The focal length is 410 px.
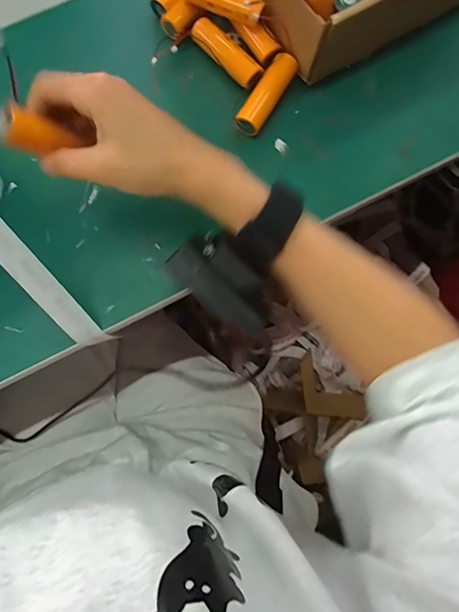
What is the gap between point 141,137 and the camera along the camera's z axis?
21.5 centimetres

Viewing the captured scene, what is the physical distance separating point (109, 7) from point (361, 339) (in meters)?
0.38

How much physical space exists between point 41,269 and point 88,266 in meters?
0.05

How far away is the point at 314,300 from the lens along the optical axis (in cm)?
25.5

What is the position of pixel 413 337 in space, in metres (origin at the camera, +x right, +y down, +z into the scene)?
(0.102, 0.014, 0.244)

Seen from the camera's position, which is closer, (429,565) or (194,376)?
(429,565)

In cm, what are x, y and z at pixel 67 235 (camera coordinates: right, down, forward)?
(-12.9, -5.8, 31.1)

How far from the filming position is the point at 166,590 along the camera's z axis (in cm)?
18.7

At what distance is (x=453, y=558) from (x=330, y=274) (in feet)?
0.45

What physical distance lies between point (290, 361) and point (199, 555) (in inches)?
23.44

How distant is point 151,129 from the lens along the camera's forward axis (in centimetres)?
21.4

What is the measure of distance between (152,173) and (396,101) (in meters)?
0.24

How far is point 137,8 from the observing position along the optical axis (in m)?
0.36

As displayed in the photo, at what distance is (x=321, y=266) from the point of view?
25.1 cm

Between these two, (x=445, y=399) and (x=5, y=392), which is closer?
(x=445, y=399)

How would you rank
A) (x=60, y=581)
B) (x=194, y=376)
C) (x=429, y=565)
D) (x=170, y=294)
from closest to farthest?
(x=429, y=565) → (x=60, y=581) → (x=170, y=294) → (x=194, y=376)

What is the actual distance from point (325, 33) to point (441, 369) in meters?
0.23

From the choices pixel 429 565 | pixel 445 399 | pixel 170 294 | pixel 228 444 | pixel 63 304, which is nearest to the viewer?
pixel 429 565

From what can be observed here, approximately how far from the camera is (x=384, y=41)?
0.33 metres

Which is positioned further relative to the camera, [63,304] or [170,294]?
[170,294]

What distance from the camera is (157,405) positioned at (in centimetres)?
47.7

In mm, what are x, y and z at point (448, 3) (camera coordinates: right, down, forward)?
(189, -264, 331)

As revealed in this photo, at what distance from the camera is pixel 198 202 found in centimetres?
23.3
